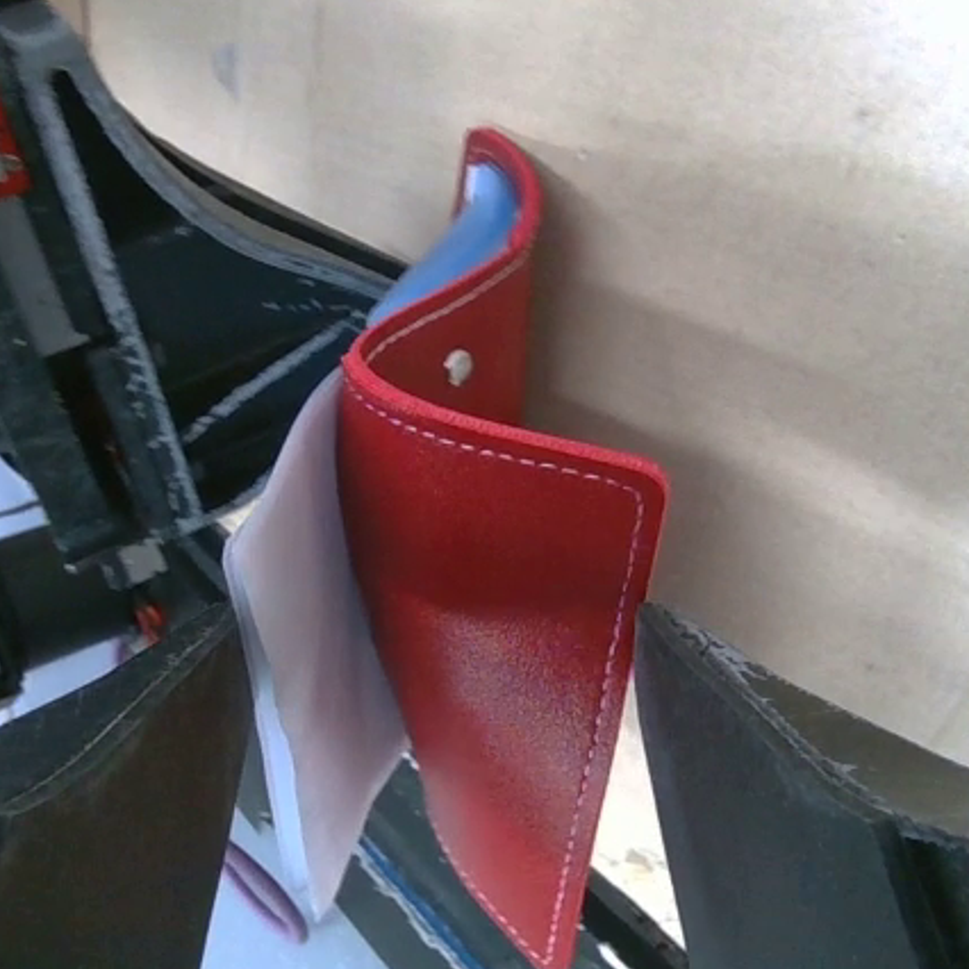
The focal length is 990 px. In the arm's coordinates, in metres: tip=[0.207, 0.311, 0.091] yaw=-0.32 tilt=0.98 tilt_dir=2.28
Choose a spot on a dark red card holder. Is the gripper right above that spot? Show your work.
Dark red card holder: pixel (503, 517)
Where the gripper would land: (469, 620)
Error right in the picture ≈ 0.007 m
Error up in the picture ≈ 0.019 m
Picture right, in the arm's axes = (cos(yaw), sin(yaw)) = (cos(-0.32), sin(-0.32)) = (0.949, -0.315)
Picture up, in the arm's axes = (-sin(yaw), cos(yaw)) = (0.315, 0.949)
Move = error right × picture right + error up × picture up = 0.007 × (0.949, -0.315) + 0.019 × (0.315, 0.949) = (0.013, 0.016) m
Target = tip + move = (0.207, 0.311) + (0.013, 0.016) = (0.220, 0.327) m
Distance to move = √(0.013² + 0.016²) = 0.021 m
Lined up (within 0.02 m)? 0.021 ≥ 0.02, so no
